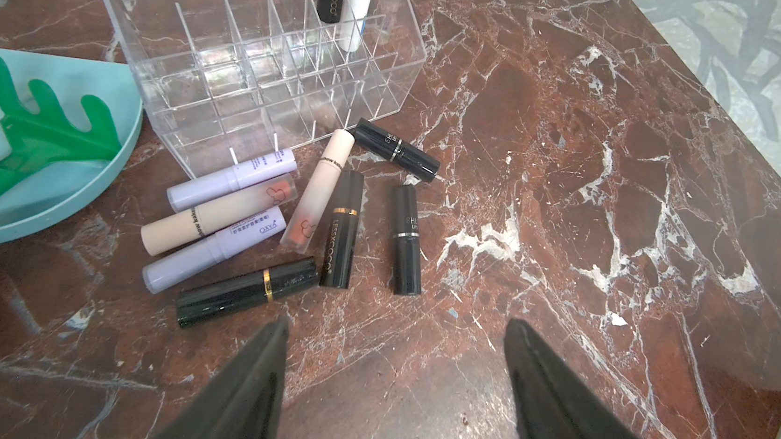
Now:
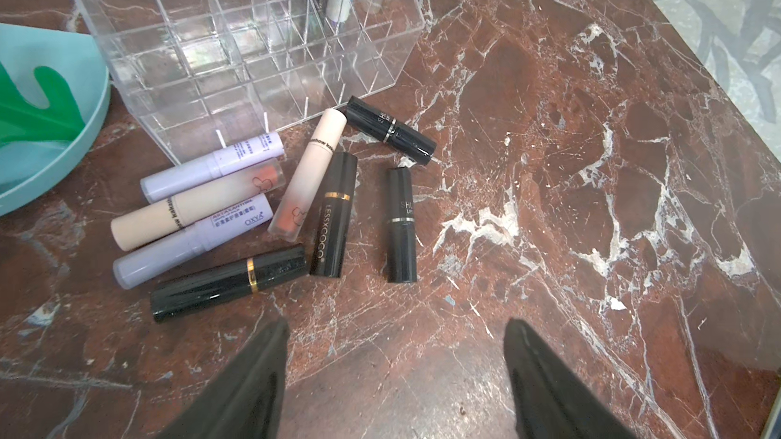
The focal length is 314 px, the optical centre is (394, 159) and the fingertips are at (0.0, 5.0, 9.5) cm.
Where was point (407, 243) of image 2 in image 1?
[412, 257]
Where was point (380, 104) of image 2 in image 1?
[388, 125]
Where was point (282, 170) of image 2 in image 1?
[294, 185]
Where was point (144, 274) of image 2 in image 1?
[169, 280]
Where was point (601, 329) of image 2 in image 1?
[602, 344]
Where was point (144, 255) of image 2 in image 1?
[170, 262]
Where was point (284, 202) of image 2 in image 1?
[296, 216]
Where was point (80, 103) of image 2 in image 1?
[118, 127]
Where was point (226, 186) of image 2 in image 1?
[244, 198]
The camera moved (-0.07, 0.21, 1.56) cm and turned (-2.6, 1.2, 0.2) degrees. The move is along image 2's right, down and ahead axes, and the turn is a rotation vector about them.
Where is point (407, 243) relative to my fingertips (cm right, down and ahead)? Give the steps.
Match in image 1: (412, 257)
Lens distortion: small
Corrected for the turn = (412, 257) rotated by (2.6, -1.2, -0.2) degrees = (406, 241)
Shift in y = 241 − 243 = -2 px, too small to triangulate
Depth ≈ 21.4 cm
Right of the camera ≈ 0.9 cm
Down from the camera ≈ 5.4 cm
Offset = (right, down, depth) − fingertips = (0.9, 5.4, 21.4) − (0.0, 5.0, 9.5) = (0.9, 0.4, 11.9) cm
Between the fingers? no
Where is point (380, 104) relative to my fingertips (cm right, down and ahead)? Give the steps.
Match in image 1: (388, 125)
Lens distortion: small
Corrected for the turn = (388, 125) rotated by (2.6, -1.2, -0.2) degrees = (381, 111)
Shift in y = 111 − 104 = 7 px, too small to triangulate
Depth ≈ 27.0 cm
Right of the camera ≈ -1.1 cm
Down from the camera ≈ -4.4 cm
Offset = (right, down, depth) − fingertips = (-1.1, -4.4, 27.0) − (0.0, 5.0, 9.5) = (-1.1, -9.4, 17.5) cm
Between the fingers? no
